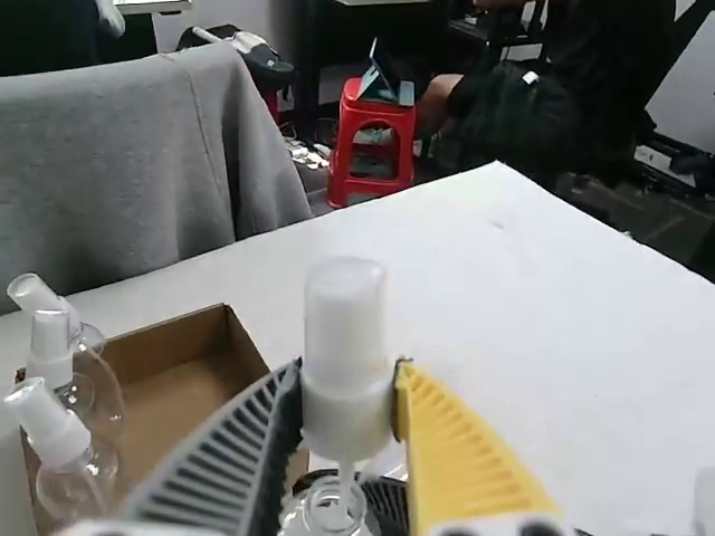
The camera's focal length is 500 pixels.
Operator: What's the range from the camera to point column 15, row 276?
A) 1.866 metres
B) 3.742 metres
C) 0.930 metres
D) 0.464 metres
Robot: D
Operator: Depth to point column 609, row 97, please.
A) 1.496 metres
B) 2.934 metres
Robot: A
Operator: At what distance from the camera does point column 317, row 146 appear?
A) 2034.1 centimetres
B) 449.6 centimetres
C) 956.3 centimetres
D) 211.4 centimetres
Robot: D
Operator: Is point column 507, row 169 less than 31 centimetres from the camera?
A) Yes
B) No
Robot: B
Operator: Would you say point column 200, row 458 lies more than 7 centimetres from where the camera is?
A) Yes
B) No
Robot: A
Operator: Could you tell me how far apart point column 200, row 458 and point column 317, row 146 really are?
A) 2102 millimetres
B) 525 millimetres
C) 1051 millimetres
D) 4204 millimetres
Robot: A
